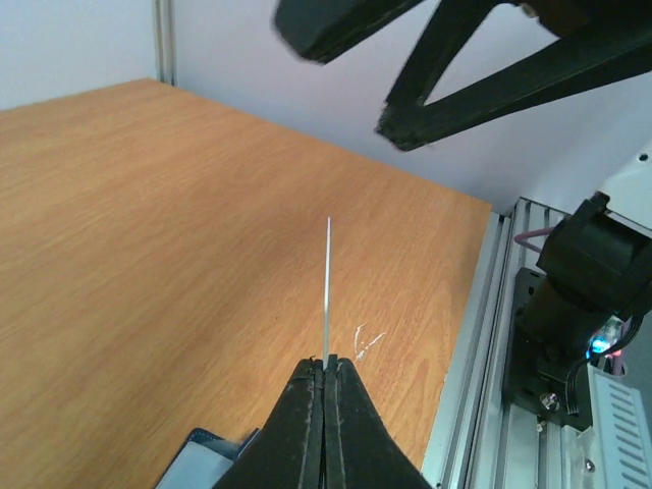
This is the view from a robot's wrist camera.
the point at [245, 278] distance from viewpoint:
396 millimetres
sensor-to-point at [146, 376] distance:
297 millimetres
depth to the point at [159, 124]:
641 millimetres
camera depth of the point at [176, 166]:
545 millimetres
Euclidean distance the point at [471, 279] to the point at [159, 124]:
525 millimetres
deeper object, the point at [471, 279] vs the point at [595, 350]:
the point at [471, 279]
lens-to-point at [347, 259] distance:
450 millimetres
